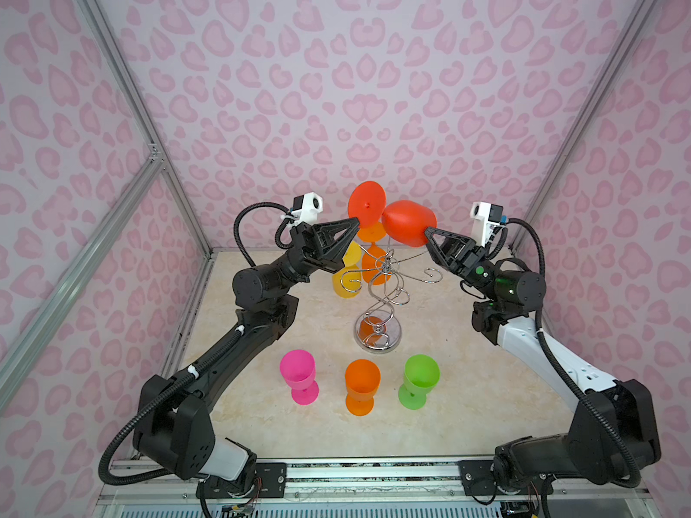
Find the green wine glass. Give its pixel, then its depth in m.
(422, 374), 0.807 m
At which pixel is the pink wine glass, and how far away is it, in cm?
(297, 367), 79.2 cm
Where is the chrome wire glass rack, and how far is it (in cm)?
(378, 330), 98.4 cm
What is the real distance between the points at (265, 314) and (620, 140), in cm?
94.7
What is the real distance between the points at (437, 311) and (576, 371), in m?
0.582
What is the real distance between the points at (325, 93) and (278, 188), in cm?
33.2
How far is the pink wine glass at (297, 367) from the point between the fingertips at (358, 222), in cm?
43.4
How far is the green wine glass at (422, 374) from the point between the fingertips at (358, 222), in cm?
47.0
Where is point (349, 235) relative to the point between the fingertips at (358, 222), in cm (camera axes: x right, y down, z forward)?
-1.5, 2.2, -0.4
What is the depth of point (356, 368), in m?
0.757
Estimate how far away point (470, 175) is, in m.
1.034
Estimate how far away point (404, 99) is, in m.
0.871
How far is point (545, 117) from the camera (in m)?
0.896
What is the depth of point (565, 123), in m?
0.915
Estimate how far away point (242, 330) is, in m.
0.520
